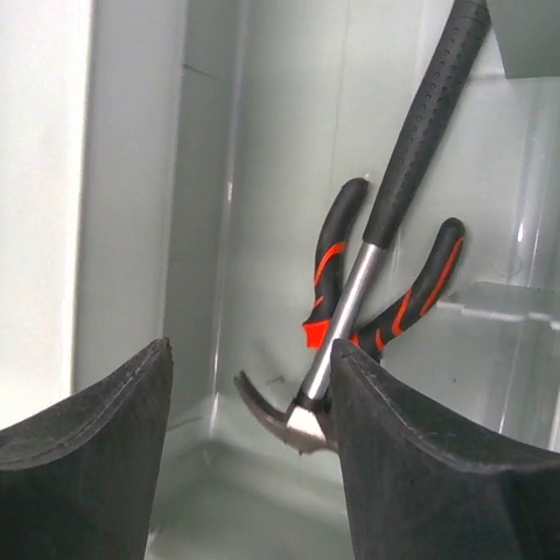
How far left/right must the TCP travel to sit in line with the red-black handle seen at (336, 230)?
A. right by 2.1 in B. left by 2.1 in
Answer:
A
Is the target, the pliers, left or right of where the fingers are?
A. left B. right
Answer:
B
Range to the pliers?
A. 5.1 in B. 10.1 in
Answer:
B
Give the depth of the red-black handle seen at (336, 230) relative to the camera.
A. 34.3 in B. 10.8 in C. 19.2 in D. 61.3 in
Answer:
B
